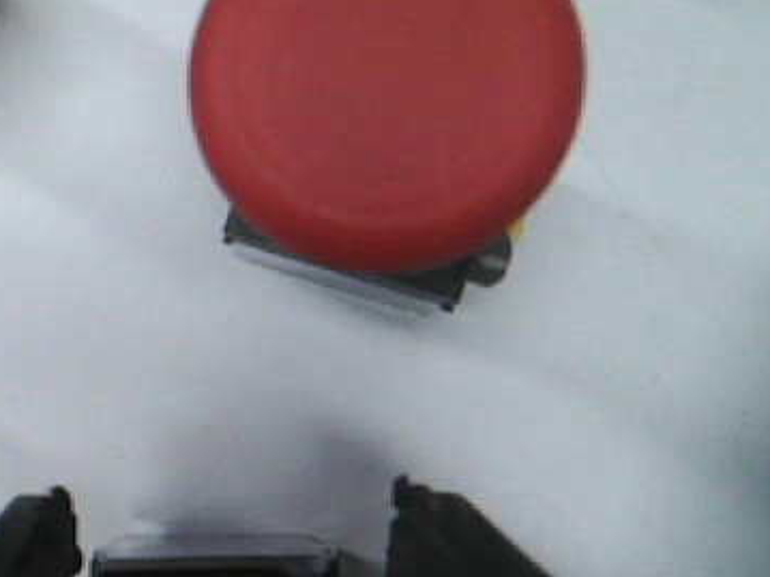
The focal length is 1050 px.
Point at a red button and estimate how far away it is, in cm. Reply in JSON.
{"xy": [387, 71], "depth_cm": 10.0}
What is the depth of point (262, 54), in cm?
10.2
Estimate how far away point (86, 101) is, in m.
0.181
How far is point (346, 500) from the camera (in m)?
0.172
